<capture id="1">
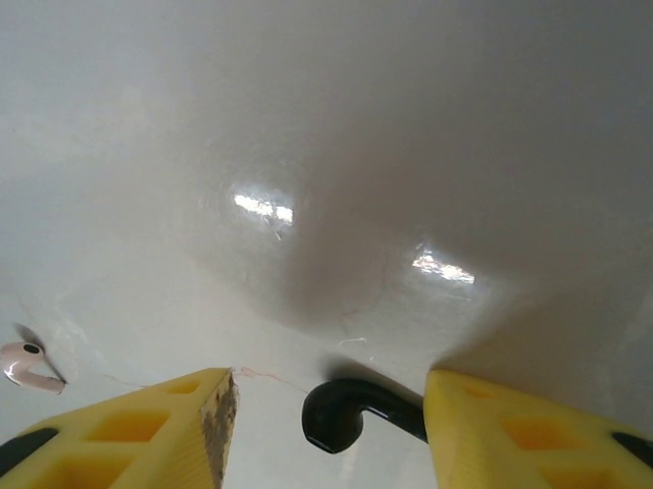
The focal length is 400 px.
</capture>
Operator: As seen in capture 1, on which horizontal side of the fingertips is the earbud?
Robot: left
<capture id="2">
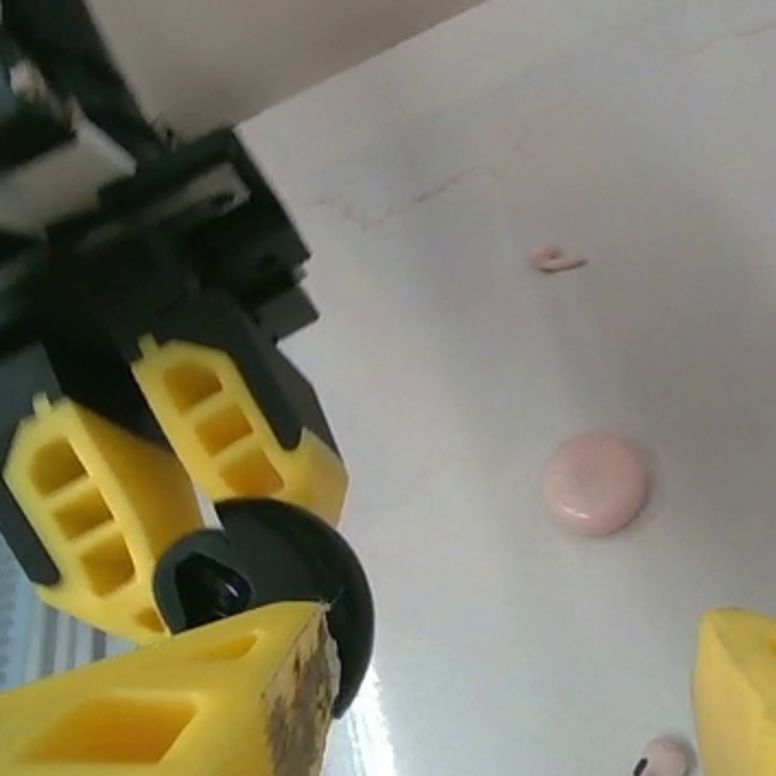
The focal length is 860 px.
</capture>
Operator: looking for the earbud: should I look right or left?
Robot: right
